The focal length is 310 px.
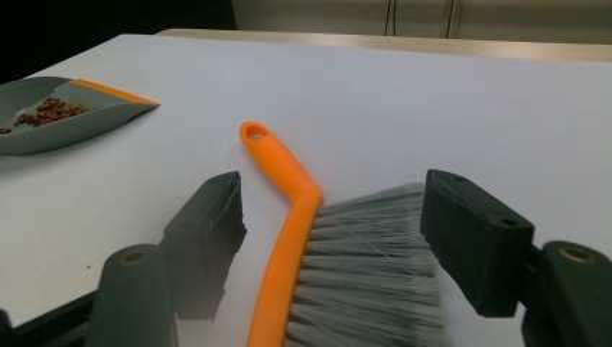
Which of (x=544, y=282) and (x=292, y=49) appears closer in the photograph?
(x=544, y=282)

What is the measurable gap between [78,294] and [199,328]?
78 millimetres

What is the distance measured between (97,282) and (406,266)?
0.168m

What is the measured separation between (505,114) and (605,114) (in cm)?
6.5

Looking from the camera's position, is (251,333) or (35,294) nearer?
(251,333)

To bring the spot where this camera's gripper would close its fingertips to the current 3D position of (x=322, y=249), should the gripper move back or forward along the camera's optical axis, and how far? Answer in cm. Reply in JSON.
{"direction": "forward", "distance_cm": 5.7}

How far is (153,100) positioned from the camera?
346 mm

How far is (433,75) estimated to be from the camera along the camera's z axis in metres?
0.305

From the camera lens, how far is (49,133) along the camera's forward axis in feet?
0.948

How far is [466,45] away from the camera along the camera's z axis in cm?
38.4

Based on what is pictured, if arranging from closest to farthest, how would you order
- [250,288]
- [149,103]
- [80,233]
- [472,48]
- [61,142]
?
[250,288]
[80,233]
[61,142]
[149,103]
[472,48]

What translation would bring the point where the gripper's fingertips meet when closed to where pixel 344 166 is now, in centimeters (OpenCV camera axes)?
(1.9, -1.1, 11.0)

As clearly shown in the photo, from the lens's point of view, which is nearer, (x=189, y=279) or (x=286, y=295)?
(x=189, y=279)

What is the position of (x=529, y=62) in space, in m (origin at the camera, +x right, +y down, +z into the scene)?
(0.214, -0.105, 0.298)

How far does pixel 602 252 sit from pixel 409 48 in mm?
317

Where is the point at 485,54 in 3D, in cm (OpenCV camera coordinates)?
(20.8, -13.6, 35.9)

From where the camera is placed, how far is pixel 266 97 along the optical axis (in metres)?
0.316

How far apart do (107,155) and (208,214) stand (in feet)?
0.811

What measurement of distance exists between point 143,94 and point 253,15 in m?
1.349

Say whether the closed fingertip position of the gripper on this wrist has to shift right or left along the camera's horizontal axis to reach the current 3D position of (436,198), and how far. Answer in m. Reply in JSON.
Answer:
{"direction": "right", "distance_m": 0.029}

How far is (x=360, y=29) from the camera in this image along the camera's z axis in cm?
139.9

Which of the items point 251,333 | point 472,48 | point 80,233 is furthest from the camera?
point 472,48

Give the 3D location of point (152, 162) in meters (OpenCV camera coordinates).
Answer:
(-0.125, -0.008, 0.256)

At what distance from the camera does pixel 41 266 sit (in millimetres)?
188

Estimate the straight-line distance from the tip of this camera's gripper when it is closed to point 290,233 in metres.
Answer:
0.069

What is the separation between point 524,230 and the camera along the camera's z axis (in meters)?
0.066

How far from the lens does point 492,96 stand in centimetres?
26.6
